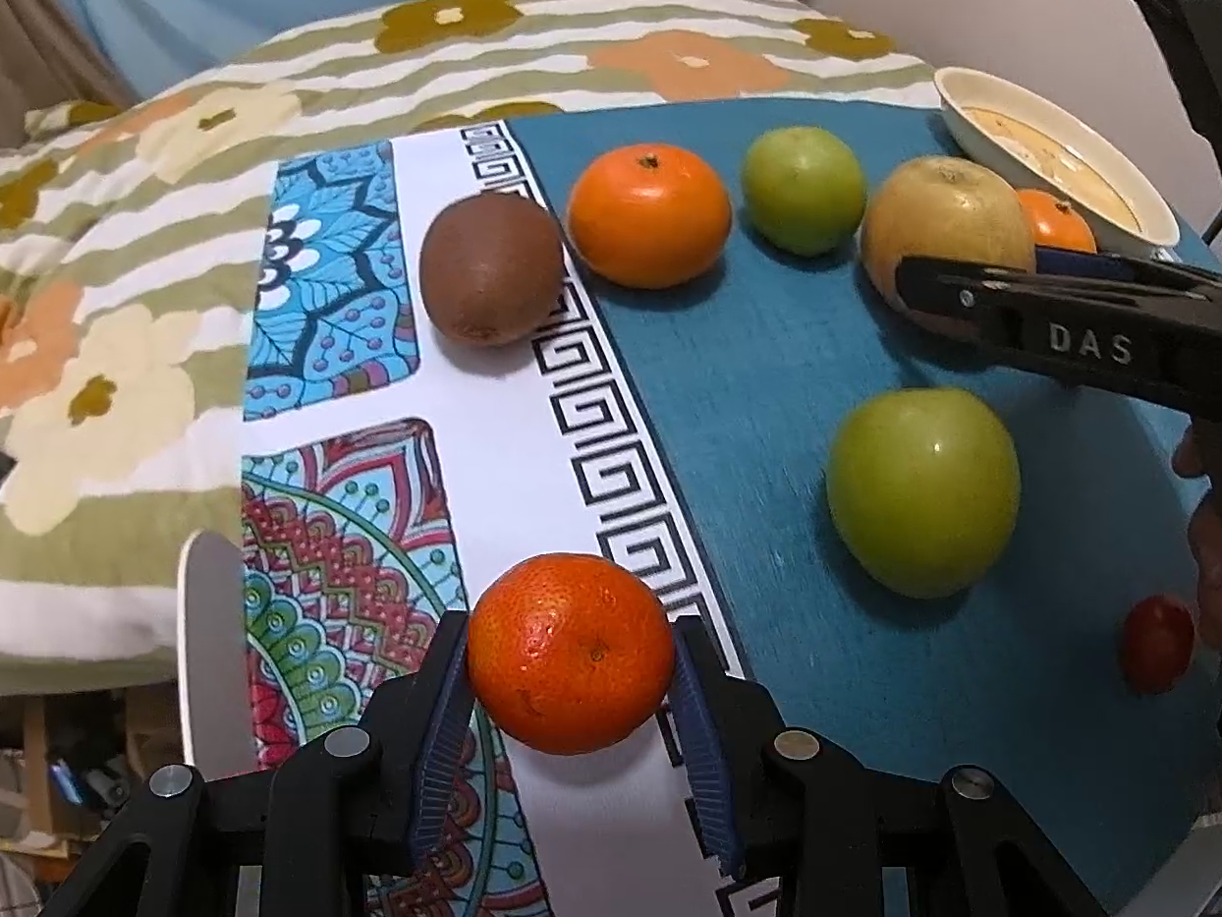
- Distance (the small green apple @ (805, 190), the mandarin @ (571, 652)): 7.3in.
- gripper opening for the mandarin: 1.4in.
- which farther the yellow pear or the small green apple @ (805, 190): The small green apple.
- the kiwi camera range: 6.9in.
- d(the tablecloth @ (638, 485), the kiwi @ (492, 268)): 3.1in.
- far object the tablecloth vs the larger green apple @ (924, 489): The tablecloth.
